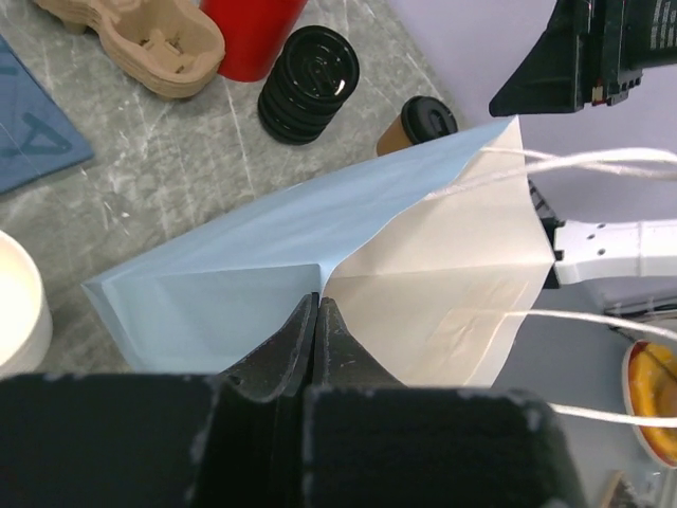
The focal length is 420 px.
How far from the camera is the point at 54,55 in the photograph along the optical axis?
1.370ft

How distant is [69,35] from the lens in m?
0.431

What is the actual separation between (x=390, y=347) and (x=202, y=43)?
382 millimetres

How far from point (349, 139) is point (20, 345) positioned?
47.2 centimetres

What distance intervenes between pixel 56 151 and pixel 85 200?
0.159ft

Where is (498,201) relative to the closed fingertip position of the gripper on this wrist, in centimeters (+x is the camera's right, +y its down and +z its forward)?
(12.9, -6.0, 16.6)

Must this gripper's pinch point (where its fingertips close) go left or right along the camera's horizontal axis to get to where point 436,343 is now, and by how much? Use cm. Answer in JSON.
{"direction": "right", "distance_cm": 7.7}

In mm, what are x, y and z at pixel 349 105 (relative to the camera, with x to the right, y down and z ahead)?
(18, -222, 607)

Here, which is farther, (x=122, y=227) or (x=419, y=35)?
(x=419, y=35)

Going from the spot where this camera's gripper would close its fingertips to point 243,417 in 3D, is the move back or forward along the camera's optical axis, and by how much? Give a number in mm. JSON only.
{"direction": "back", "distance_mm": 106}

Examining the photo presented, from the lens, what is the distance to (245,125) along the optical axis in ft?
1.663

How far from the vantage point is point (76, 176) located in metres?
0.394

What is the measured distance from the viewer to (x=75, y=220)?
0.382 meters

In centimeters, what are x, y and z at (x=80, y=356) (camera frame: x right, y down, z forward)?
(-22.0, 8.6, 35.3)

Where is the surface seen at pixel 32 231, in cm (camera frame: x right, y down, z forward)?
(-26.9, -2.3, 36.2)

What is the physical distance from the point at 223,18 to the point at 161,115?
126 mm

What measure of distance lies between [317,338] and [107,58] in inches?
18.90

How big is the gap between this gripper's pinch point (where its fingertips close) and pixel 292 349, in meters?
0.055

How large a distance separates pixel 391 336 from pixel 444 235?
0.303 ft

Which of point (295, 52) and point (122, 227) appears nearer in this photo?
point (122, 227)

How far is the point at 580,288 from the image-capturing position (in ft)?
2.502

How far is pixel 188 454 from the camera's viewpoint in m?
0.031

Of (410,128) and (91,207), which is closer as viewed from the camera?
(91,207)

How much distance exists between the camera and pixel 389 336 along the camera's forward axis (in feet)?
1.024

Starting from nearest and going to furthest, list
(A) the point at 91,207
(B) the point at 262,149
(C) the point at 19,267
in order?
(C) the point at 19,267 < (A) the point at 91,207 < (B) the point at 262,149

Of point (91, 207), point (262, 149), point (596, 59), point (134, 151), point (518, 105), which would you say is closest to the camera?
point (596, 59)

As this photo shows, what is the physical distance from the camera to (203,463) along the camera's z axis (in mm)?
33
